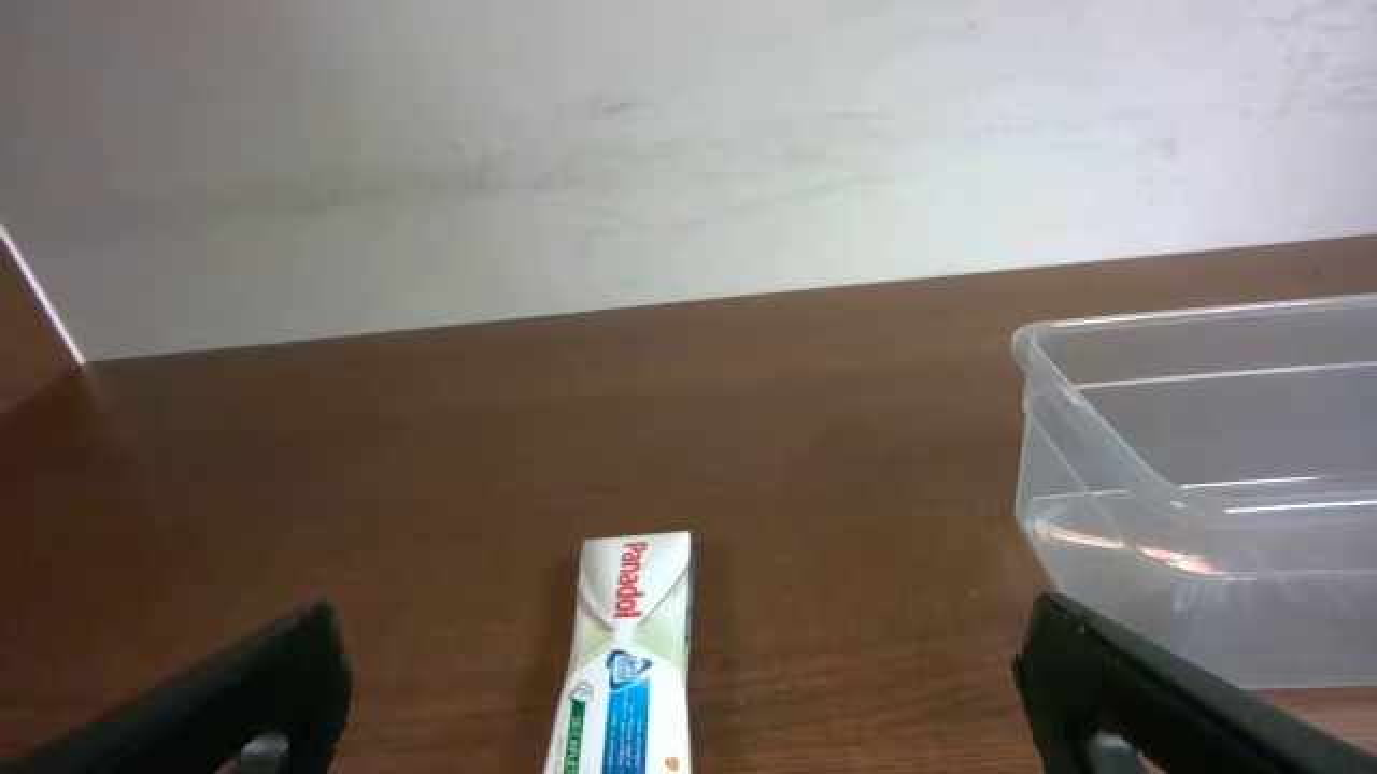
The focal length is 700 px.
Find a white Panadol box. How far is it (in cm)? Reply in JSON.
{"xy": [618, 734], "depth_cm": 23.3}
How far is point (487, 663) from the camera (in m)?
0.304
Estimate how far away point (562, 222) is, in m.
0.590
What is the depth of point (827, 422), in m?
0.442
